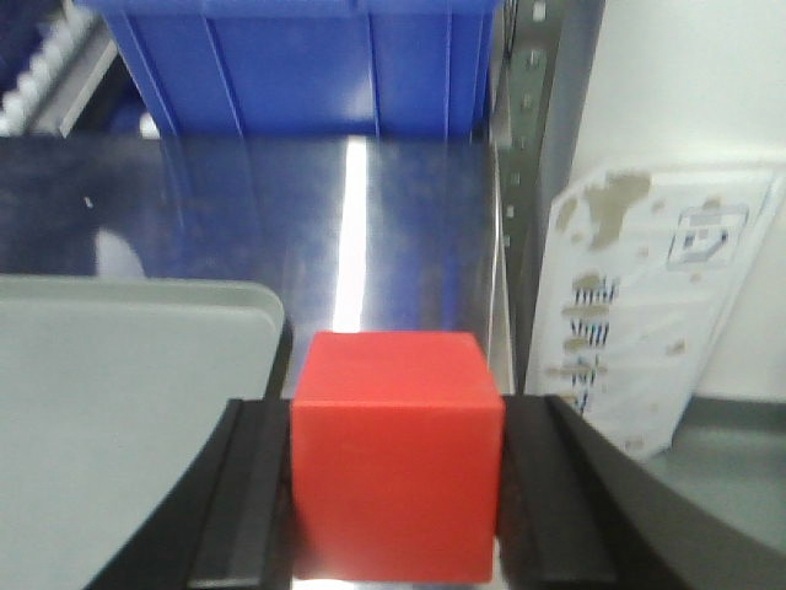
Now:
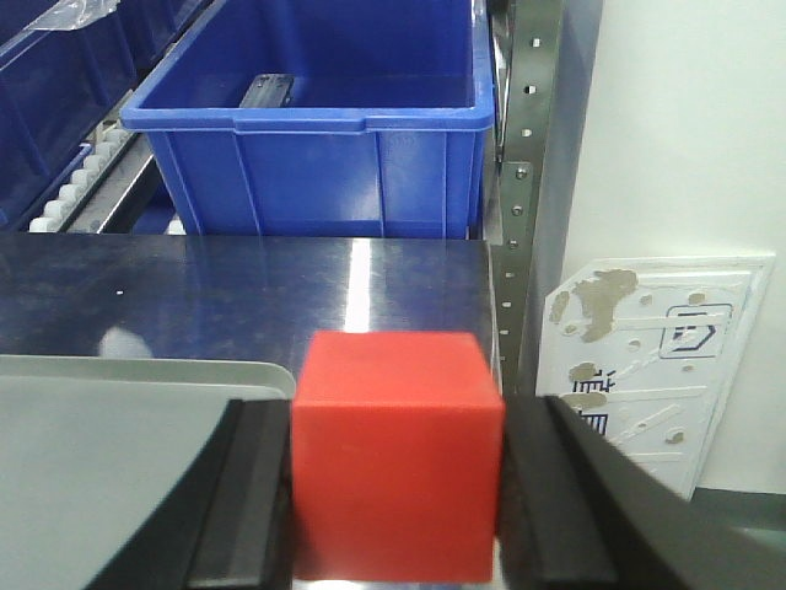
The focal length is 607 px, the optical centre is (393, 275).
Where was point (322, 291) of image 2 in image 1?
[312, 203]
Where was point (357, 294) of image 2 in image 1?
[352, 206]
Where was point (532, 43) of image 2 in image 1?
out of view
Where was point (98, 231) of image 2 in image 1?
[64, 133]
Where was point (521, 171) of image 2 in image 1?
[533, 59]
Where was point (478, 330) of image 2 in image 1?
[481, 243]
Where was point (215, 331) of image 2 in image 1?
[195, 246]
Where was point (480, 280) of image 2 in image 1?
[486, 189]
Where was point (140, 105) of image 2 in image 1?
out of view
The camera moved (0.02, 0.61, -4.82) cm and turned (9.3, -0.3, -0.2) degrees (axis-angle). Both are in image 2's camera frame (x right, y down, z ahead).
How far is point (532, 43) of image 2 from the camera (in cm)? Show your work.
Match in image 1: out of view, so can't triangulate
Depth ≈ 64.5 cm
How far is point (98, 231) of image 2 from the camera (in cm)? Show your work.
Match in image 1: (64, 133)
Lens distortion: small
Corrected for the turn = (64, 133) rotated by (-9.3, 0.3, 0.2) degrees = (76, 233)
Disparity in x = 76 - 98 = -22 px
Pixels from centre = 76 - 393 = -317 px
Depth = (focal length * move right - pixels from centre * move ahead) / disparity = (607 * 0.02 - (-317) * (-4.82)) / (-22) = (12.14 - 1527.94) / (-22) = -1515.8 / (-22) = 68.9 cm
